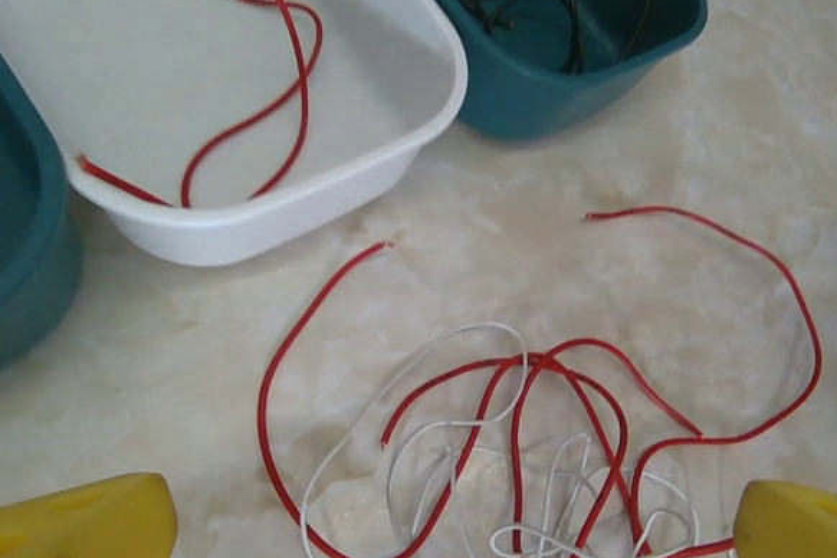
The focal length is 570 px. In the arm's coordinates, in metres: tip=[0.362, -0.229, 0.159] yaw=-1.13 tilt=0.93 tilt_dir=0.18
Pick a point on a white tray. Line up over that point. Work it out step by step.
White tray: at (135, 61)
Spot straight below the gripper: (332, 535)
Offset right in the picture ≈ -0.112 m
Offset up in the picture ≈ 0.202 m
Picture right, in the arm's axes = (cos(yaw), sin(yaw)) = (cos(-1.13), sin(-1.13)) = (0.427, -0.904)
Picture up, in the arm's axes = (-sin(yaw), cos(yaw)) = (0.904, 0.427)
Move = offset right × picture right + offset up × picture up = -0.112 × (0.427, -0.904) + 0.202 × (0.904, 0.427) = (0.135, 0.188) m
Goal = tip + move = (0.362, -0.229) + (0.135, 0.188) = (0.497, -0.041) m
Distance to move = √(0.135² + 0.188²) = 0.231 m
Already lined up (within 0.02 m)? 0.231 ≥ 0.02, so no
